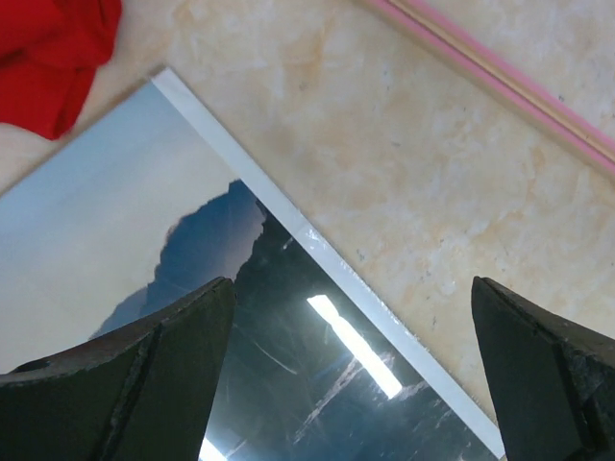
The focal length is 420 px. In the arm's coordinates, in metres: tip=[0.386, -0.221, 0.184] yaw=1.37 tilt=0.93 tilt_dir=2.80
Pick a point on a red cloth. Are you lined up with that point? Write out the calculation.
Red cloth: pixel (23, 48)
Where the gripper would land if lowered straight down: (310, 266)
Gap right in the image ~ -0.169 m
Gap up in the image ~ 0.125 m
Image right, in the arm's axes = (cos(yaw), sin(yaw)) = (cos(1.37), sin(1.37)) = (0.199, 0.980)
Image up, in the arm's axes = (-sin(yaw), cos(yaw)) = (-0.980, 0.199)
Move = gap right * image right + gap up * image up = -0.169 * (0.199, 0.980) + 0.125 * (-0.980, 0.199) = (-0.156, -0.141) m
New position = tip + move = (0.386, -0.221) + (-0.156, -0.141) = (0.230, -0.362) m
Distance to move = sqrt((-0.156)**2 + (-0.141)**2) = 0.210 m
Lined up (within 0.02 m)? 0.210 >= 0.02, so no
